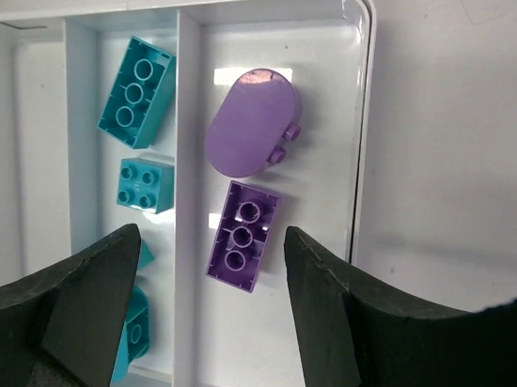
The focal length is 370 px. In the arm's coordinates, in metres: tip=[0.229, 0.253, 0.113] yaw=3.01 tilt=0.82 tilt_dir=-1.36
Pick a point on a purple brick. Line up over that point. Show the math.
Purple brick: at (250, 206)
Where the gripper would land: (261, 206)
Gap right in the picture ≈ -0.007 m
Gap up in the picture ≈ 0.000 m
Picture right, in the arm's axes = (cos(yaw), sin(yaw)) = (cos(3.01), sin(3.01)) = (-0.991, 0.131)
Picture up, in the arm's axes = (-sin(yaw), cos(yaw)) = (-0.131, -0.991)
Move = gap right * picture right + gap up * picture up = -0.007 * (-0.991, 0.131) + 0.000 * (-0.131, -0.991) = (0.007, -0.001) m
Goal = tip + move = (0.229, 0.253) + (0.007, -0.001) = (0.236, 0.252) m
Distance to move = sqrt(0.007^2 + (-0.001)^2) = 0.007 m
Already lined up (within 0.02 m)? 0.007 < 0.02, so yes
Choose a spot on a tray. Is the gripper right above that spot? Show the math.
Tray: at (39, 69)
Where the gripper would land: (261, 206)
Gap right in the picture ≈ -0.177 m
Gap up in the picture ≈ 0.096 m
Picture right, in the arm's axes = (cos(yaw), sin(yaw)) = (cos(3.01), sin(3.01)) = (-0.991, 0.131)
Picture up, in the arm's axes = (-sin(yaw), cos(yaw)) = (-0.131, -0.991)
Move = gap right * picture right + gap up * picture up = -0.177 * (-0.991, 0.131) + 0.096 * (-0.131, -0.991) = (0.163, -0.118) m
Goal = tip + move = (0.229, 0.253) + (0.163, -0.118) = (0.392, 0.135) m
Distance to move = sqrt(0.163^2 + (-0.118)^2) = 0.201 m
Lined up (within 0.02 m)? 0.201 >= 0.02, so no
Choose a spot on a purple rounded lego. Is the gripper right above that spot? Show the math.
Purple rounded lego: at (257, 116)
Where the gripper would land: (261, 206)
Gap right in the picture ≈ 0.001 m
Gap up in the picture ≈ 0.053 m
Picture right, in the arm's axes = (cos(yaw), sin(yaw)) = (cos(3.01), sin(3.01)) = (-0.991, 0.131)
Picture up, in the arm's axes = (-sin(yaw), cos(yaw)) = (-0.131, -0.991)
Move = gap right * picture right + gap up * picture up = 0.001 * (-0.991, 0.131) + 0.053 * (-0.131, -0.991) = (-0.008, -0.052) m
Goal = tip + move = (0.229, 0.253) + (-0.008, -0.052) = (0.221, 0.201) m
Distance to move = sqrt((-0.008)^2 + (-0.052)^2) = 0.053 m
Lined up (within 0.02 m)? 0.053 >= 0.02, so no
